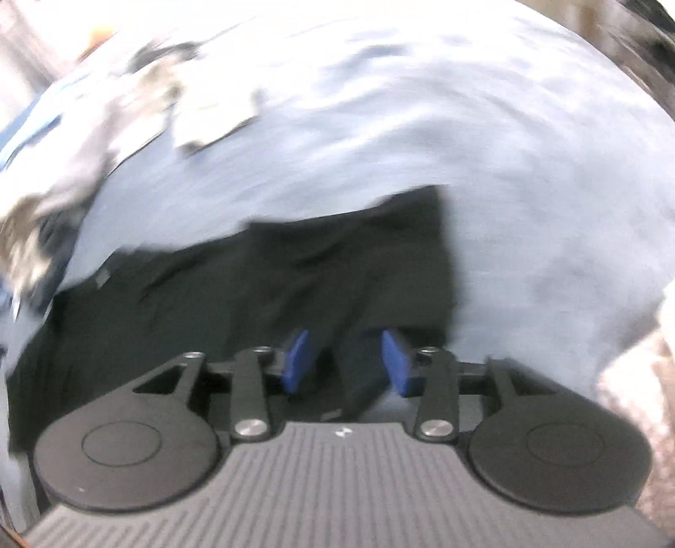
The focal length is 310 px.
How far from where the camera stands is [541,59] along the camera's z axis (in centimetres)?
29.8

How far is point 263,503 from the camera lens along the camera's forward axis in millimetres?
38

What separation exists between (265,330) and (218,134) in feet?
0.87

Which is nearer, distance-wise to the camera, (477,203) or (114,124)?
(477,203)

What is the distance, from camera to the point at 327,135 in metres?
0.30

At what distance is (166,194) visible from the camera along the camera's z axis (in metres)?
0.33

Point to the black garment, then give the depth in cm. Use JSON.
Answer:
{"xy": [262, 304], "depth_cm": 20.8}

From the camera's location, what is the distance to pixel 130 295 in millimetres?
262

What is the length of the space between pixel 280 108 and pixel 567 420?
0.40 metres

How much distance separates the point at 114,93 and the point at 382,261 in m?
0.50

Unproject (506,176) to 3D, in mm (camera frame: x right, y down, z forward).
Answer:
(133, -80, 225)

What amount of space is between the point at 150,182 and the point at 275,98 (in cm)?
20.2

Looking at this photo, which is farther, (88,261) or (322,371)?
(88,261)

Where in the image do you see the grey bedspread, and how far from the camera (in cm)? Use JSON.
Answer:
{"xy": [527, 190], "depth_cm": 21.4}

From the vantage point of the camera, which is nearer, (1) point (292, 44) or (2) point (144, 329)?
(2) point (144, 329)

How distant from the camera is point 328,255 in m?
0.21

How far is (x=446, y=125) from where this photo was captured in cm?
26.6

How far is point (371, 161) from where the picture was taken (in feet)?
0.87

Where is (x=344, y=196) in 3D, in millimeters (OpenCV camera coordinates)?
(1, -64, 254)
